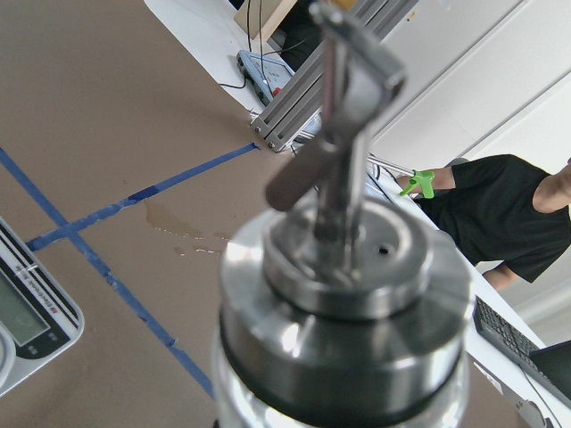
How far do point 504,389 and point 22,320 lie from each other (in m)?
0.823

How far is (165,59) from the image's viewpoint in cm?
61.9

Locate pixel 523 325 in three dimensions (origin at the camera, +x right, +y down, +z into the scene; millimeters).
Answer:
(739, 354, 1286)

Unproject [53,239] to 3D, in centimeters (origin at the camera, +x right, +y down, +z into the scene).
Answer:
(-18.5, 2.1, 32.7)

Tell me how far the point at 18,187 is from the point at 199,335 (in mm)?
193

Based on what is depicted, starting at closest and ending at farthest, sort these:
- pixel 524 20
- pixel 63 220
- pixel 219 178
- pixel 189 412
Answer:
pixel 189 412
pixel 63 220
pixel 219 178
pixel 524 20

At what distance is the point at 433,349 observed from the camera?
0.359 ft

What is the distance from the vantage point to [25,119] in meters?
0.381

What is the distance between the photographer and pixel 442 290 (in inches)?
4.72

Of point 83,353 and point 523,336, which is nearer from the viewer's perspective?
point 83,353

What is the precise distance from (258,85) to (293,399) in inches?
38.24

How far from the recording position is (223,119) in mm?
623

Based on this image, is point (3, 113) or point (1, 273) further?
point (3, 113)

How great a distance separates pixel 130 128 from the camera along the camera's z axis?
471 millimetres

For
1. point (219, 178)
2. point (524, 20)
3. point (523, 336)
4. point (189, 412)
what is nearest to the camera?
point (189, 412)

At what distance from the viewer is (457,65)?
2.224 meters

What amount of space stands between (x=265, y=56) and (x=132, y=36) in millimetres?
611

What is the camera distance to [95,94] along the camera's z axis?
0.467 m

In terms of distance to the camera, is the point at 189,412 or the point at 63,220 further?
the point at 63,220

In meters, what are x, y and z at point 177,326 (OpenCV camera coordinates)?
(-0.093, 0.098, 0.354)

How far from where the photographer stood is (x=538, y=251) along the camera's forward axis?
158.1 cm

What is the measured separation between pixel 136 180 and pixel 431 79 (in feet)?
7.280

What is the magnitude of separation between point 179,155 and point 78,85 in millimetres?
132
